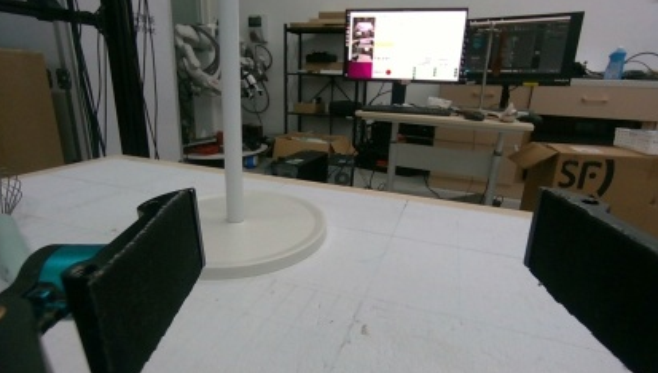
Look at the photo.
- Is the desk @ (443, 120) or is point (569, 128) the farther one from the camera?
- It would be point (569, 128).
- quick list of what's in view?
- Black gripper fingers, a white tabletop, a pale pole on a round base, two screens, a desk, shelving, cardboard boxes and cables.
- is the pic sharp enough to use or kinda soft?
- It's a bit soft and grainy, but the main objects are still easy to make out.
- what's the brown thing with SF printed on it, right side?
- It's a cardboard box.
